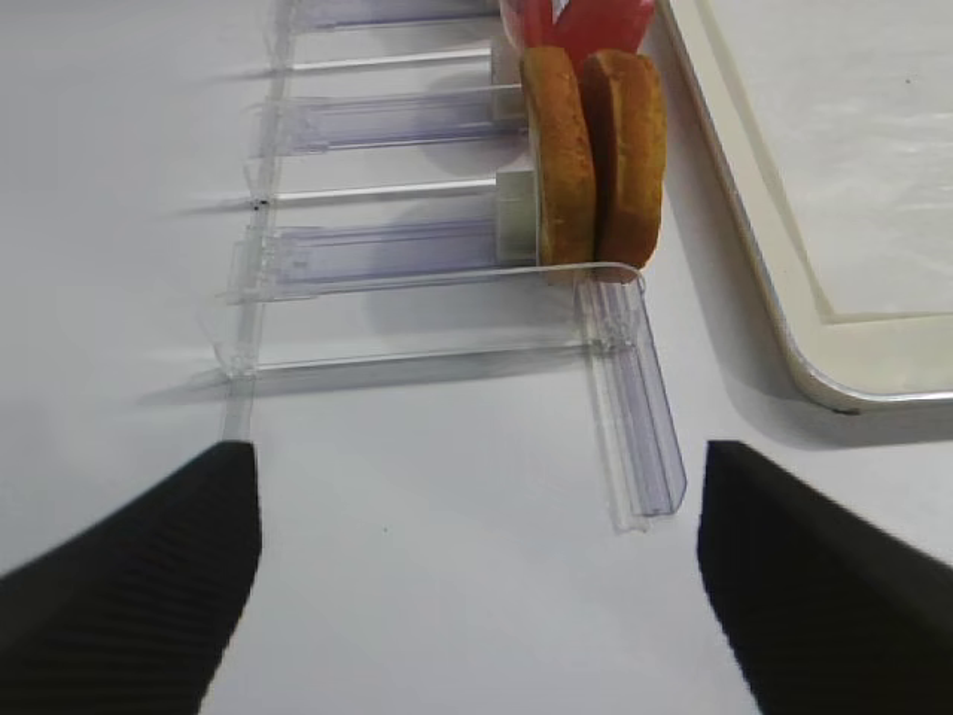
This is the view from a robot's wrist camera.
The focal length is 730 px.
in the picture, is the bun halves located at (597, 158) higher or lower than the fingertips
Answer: Higher.
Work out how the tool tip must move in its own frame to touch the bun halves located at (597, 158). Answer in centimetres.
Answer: 4.7 cm right, 2.7 cm up, 18.2 cm forward.
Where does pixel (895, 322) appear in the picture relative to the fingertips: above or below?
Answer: Above.
